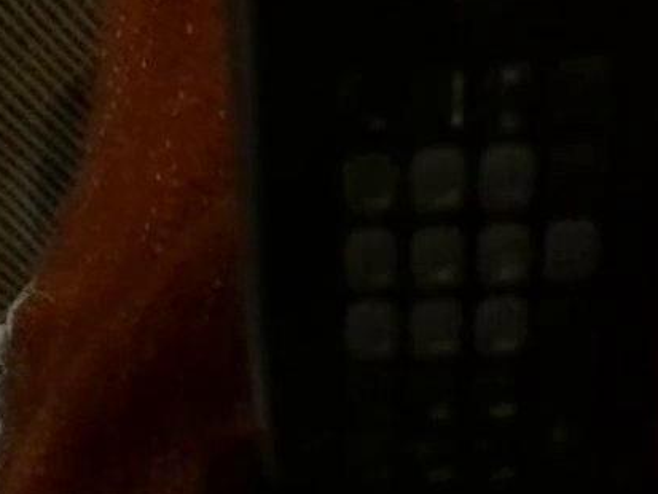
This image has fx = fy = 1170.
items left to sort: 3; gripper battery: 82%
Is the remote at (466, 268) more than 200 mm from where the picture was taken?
no
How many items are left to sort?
3 items
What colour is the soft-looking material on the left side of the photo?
It is a dark reddish orange.
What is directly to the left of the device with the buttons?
A piece of fuzzy, fabric-like material is directly to its left.
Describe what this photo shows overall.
It is a very dark, slightly blurry close-up of a black device with rows of dim, squarish buttons, much like a remote. Reddish-orange fabric-like material lies beside it. A patch with fine diagonal stripes shows in the upper left corner.
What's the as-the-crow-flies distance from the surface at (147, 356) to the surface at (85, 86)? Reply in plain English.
Approximately 221 mm.
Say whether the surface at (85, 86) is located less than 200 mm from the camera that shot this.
no
